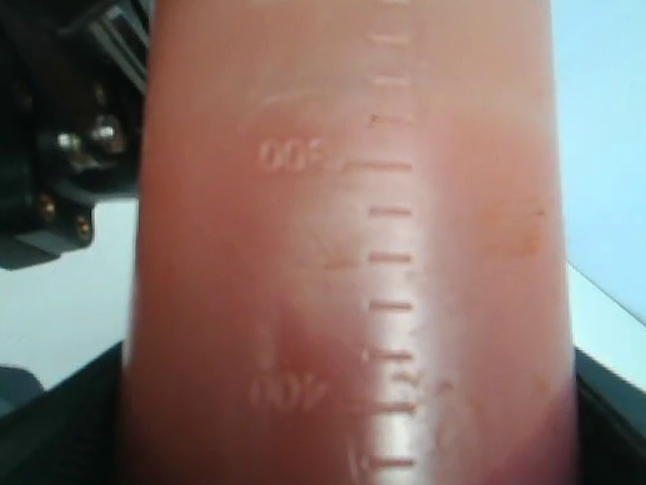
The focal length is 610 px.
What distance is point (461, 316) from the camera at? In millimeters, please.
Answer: 79 mm.
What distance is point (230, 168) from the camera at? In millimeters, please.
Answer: 81 mm.
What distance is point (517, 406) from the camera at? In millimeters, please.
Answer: 80 mm.
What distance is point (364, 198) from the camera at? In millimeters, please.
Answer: 79 mm.
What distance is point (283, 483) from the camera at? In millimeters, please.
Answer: 64 mm.
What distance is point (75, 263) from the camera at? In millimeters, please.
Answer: 493 mm.
